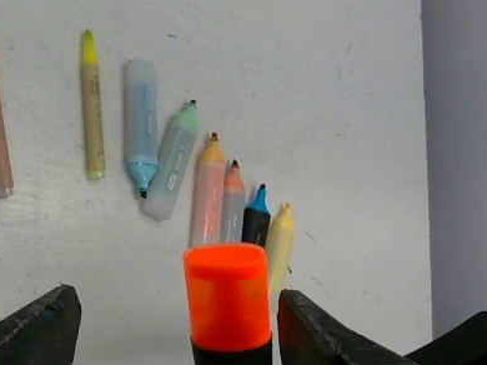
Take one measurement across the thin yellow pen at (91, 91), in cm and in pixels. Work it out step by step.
Physical size ≈ 10.6 cm
Opposite edges: (88, 30), (96, 178)
Apparent size = √((96 - 88)² + (178 - 30)²) = 148 px
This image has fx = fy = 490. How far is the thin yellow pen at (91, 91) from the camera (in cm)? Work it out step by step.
Depth = focal length × physical size / apparent size = 490 × 10.6 / 148 = 35.1 cm
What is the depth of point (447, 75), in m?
0.68
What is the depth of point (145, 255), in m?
0.37
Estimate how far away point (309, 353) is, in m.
0.11
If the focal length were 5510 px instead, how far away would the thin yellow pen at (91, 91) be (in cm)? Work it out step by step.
Depth = focal length × physical size / apparent size = 5510 × 10.6 / 148 = 394.6 cm
